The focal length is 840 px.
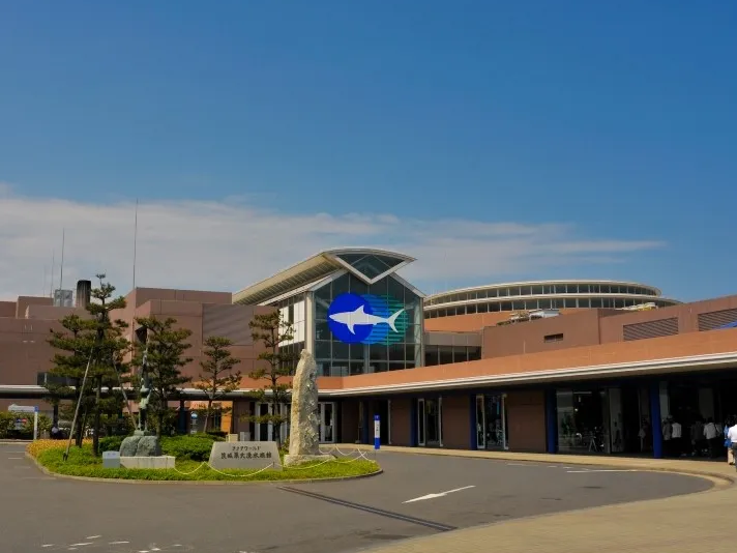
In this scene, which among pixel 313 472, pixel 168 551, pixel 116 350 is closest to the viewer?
pixel 168 551

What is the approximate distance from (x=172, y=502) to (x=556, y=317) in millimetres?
47875

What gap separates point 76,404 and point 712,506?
34.8 m

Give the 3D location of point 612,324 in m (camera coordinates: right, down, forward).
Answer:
(16.66, 3.30, 58.06)

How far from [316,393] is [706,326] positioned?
93.5ft

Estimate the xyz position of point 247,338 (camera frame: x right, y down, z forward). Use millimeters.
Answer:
(-10089, 5160, 70526)

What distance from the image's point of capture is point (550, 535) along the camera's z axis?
12.6 meters

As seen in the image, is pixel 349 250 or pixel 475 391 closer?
pixel 475 391

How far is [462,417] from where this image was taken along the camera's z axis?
46039 mm

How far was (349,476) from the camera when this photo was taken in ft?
81.1

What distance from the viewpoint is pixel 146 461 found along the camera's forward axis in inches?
1071

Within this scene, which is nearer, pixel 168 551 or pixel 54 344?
pixel 168 551

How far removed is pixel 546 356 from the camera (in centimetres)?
3528

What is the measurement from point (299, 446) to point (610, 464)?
1112 cm

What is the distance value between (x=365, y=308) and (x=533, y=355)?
1000 inches

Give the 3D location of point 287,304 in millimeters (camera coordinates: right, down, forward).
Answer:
(-6015, 2114, 62404)

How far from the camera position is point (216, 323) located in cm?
7053

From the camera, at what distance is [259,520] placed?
50.5 ft

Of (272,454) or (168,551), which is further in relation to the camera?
(272,454)

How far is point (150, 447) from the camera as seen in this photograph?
1102 inches

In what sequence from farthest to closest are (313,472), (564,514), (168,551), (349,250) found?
1. (349,250)
2. (313,472)
3. (564,514)
4. (168,551)

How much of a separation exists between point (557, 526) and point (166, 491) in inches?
459

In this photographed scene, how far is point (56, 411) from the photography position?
56.3m
